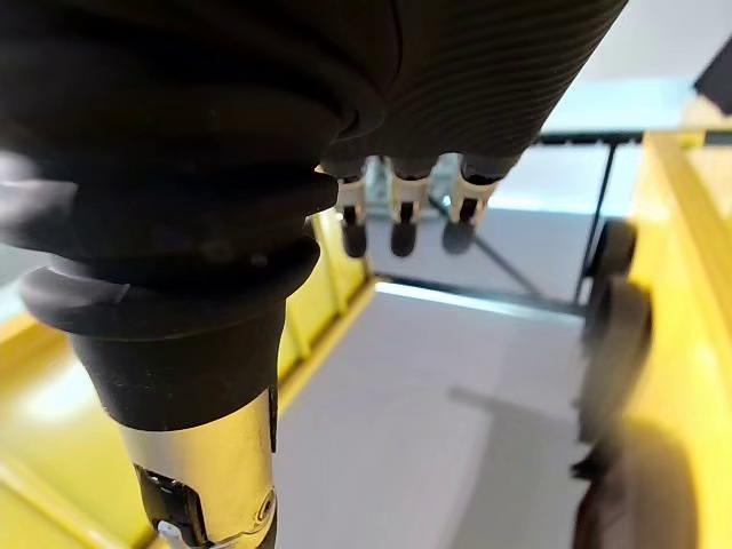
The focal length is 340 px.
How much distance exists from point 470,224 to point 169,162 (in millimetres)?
127

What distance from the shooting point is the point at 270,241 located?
6.1 centimetres

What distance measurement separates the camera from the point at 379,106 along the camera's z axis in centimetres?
6.7

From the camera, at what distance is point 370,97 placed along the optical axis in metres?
0.06

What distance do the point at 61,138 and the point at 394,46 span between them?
5.1 cm

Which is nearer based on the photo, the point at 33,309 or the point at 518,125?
the point at 33,309

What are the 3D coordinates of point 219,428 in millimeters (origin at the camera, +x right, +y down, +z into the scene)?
(-29, 29, 71)

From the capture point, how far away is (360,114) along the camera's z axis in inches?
2.65

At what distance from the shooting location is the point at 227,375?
0.220ft

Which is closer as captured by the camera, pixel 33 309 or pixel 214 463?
pixel 33 309

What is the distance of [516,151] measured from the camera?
0.09 m

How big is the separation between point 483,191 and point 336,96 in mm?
83

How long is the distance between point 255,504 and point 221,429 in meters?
0.03

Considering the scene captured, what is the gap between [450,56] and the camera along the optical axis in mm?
63

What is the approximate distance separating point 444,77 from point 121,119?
0.183ft

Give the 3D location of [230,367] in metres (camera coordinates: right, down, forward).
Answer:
(-0.025, 0.015, 0.067)

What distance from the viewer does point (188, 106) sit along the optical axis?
0.148 ft

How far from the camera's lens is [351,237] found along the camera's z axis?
168mm

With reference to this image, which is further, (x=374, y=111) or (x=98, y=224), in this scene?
(x=374, y=111)

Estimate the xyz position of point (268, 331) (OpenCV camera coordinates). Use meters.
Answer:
(-0.018, 0.009, 0.070)
